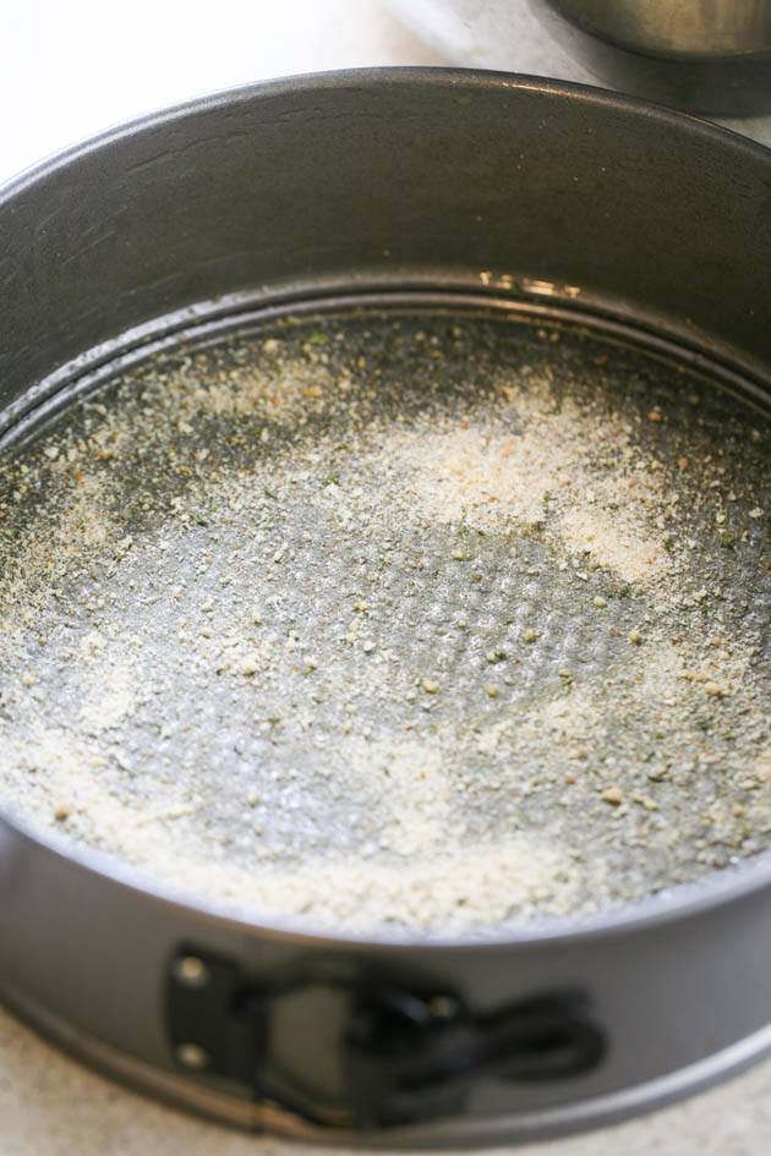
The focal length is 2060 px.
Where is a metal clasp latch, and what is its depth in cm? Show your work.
Position in the image: (365, 1040)
Endpoints: (170, 1025), (600, 1058)
Apparent size = sqrt((600 - 170)^2 + (1058 - 1025)^2) = 431 px
Real size: about 8.2 cm
Distance from the camera = focal length * real size / apparent size = 2060 * 8.2 / 431 = 39.2 cm
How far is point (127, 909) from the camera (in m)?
0.389
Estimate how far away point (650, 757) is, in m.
0.488
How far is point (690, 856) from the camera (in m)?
0.465
